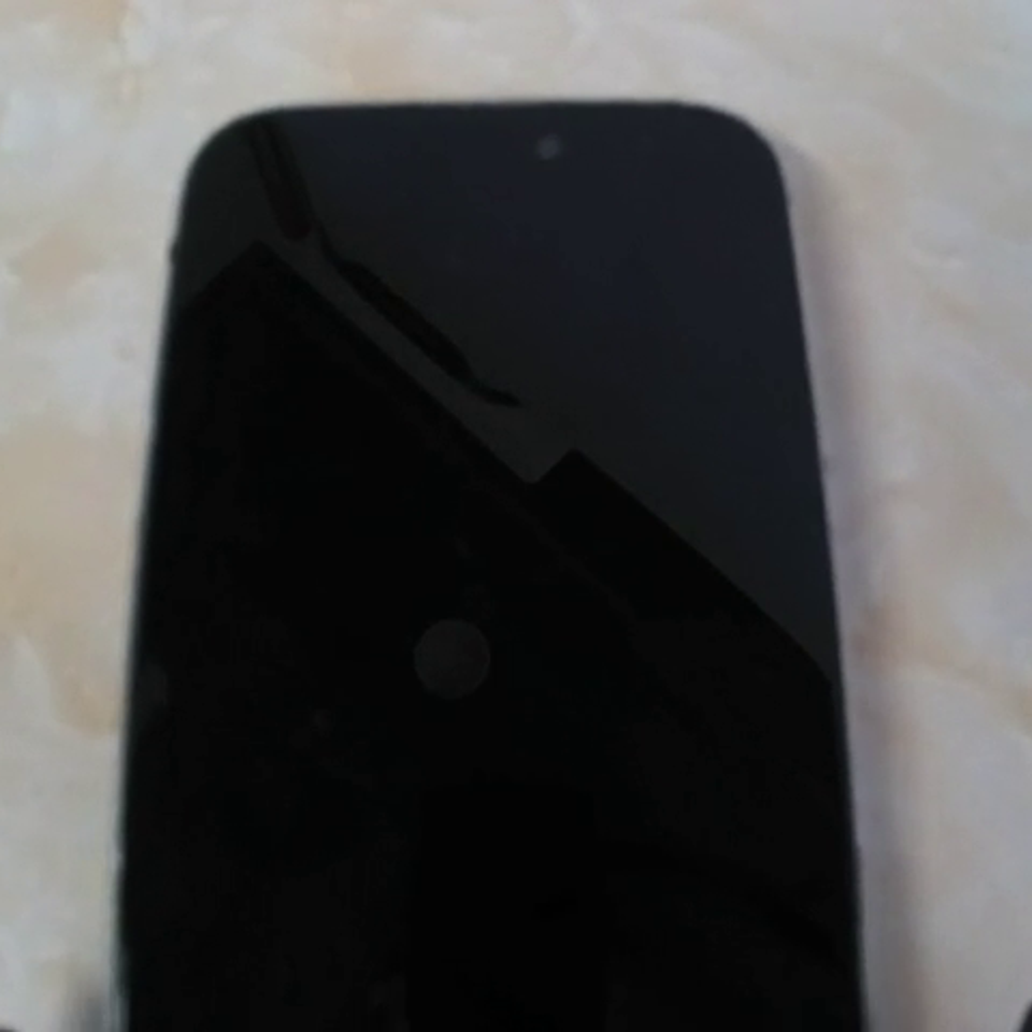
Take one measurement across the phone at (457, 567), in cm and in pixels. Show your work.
True span ≈ 6.9 cm
Edges: (140, 567), (828, 567)
Span in pixels = 828 - 140 = 688 px
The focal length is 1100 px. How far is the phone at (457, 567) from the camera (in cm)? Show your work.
Depth = focal length × true span / span in pixels = 1100 × 6.9 / 688 = 11.0 cm
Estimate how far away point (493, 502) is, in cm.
11.0
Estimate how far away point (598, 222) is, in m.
0.12
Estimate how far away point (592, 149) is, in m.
0.12
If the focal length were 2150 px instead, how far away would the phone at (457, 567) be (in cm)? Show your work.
Depth = focal length × true span / span in pixels = 2150 × 6.9 / 688 = 21.6 cm
